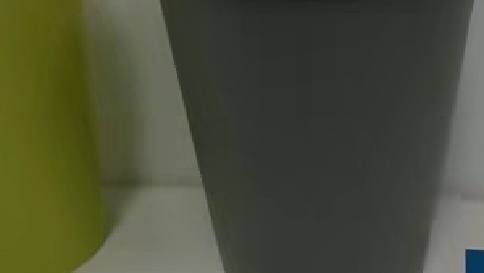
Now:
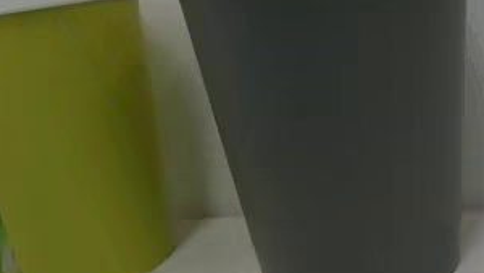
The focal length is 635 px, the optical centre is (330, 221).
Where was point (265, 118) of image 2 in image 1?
[260, 138]
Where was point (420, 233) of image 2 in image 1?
[401, 248]
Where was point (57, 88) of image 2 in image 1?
out of view
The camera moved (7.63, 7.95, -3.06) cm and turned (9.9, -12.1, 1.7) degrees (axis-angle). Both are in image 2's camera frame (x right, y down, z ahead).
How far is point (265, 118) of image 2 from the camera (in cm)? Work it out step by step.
Match in image 1: (260, 138)
Lens distortion: small
Corrected for the turn = (260, 138) rotated by (-9.9, 12.1, -1.7) degrees = (394, 249)
Parallax in y = 249 - 118 = 131 px
Pixels from centre = 249 - 221 = 28 px
Depth = (focal length * move down - pixels from centre * move ahead) / parallax = (635 * 7.95 - 28 * (-3.06)) / 131 = (5048.25 - (-85.68)) / 131 = 5133.93 / 131 = 39.2 cm
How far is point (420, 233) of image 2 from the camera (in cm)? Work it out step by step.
Match in image 1: (401, 248)
Lens distortion: small
Corrected for the turn = (401, 248) rotated by (-9.9, 12.1, -1.7) degrees = (548, 360)
Parallax in x = 548 - 420 = 128 px
Pixels from centre = 548 - 330 = 218 px
Depth = (focal length * move right - pixels from centre * move ahead) / parallax = (635 * 7.63 - 218 * (-3.06)) / 128 = (4845.05 - (-667.08)) / 128 = 5512.13 / 128 = 43.1 cm
